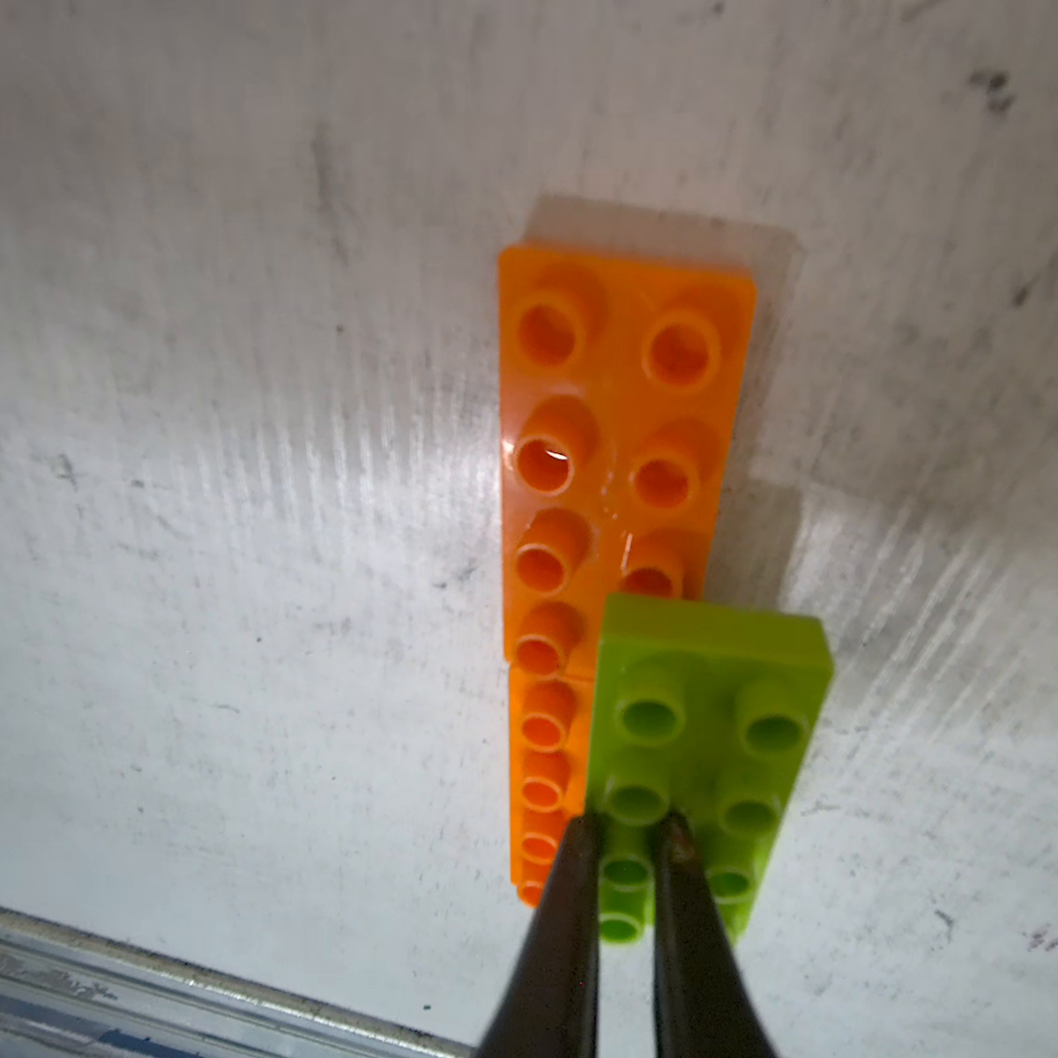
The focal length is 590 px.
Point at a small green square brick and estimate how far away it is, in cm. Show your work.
Position in the image: (710, 677)
Edge pixels: (589, 765), (793, 786)
Size in pixels = √((793 − 589)² + (786 − 765)²) = 205 px
Real size ≈ 3.0 cm
Depth = focal length × real size / size in pixels = 590 × 3.0 / 205 = 8.6 cm
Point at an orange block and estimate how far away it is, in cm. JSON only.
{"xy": [622, 336], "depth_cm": 7.5}
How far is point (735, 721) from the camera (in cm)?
8.3
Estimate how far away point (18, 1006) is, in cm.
23.8
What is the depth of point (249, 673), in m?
0.128
